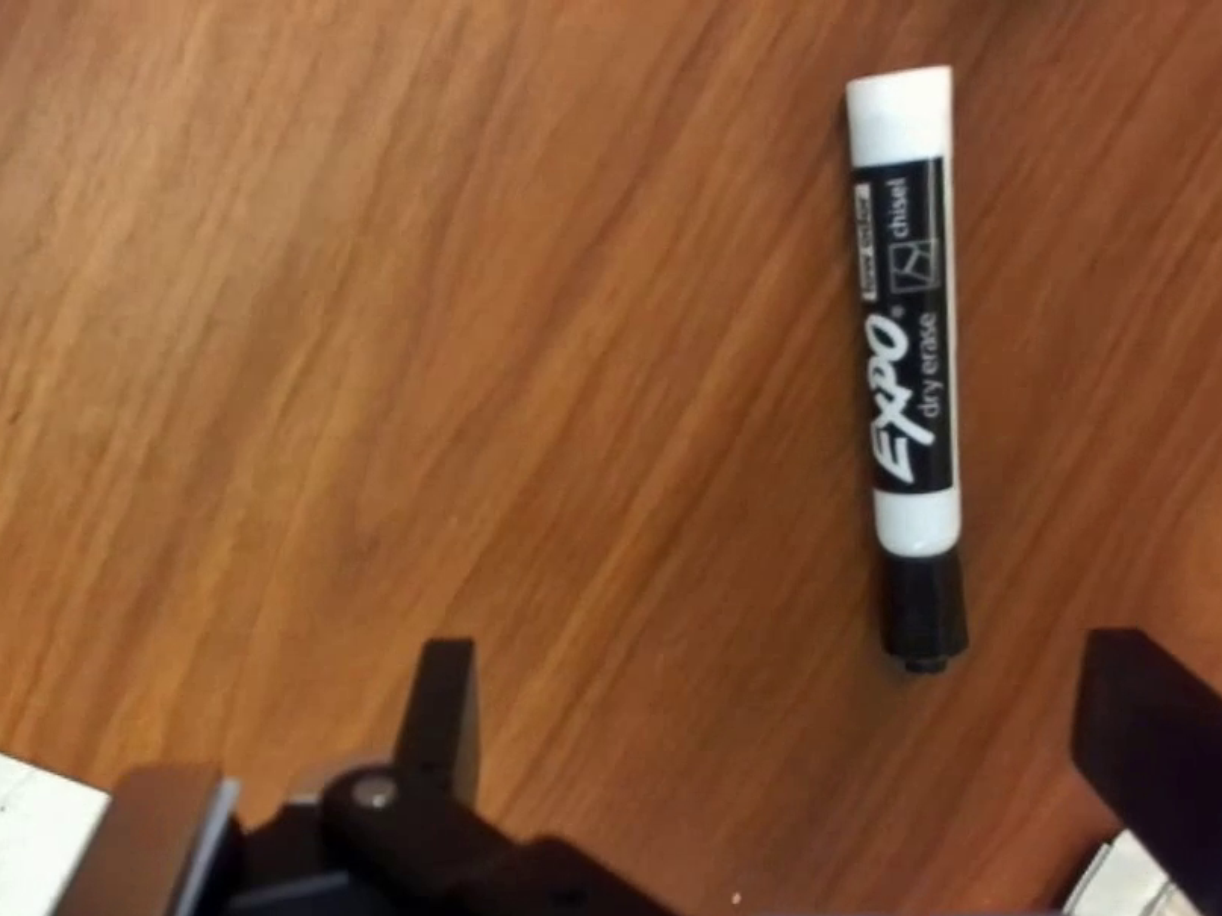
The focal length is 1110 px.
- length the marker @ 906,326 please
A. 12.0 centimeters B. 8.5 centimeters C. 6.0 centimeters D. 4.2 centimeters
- A
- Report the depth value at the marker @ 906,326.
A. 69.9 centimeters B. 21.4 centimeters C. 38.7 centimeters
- B
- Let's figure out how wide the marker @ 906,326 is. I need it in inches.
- 0.7 inches
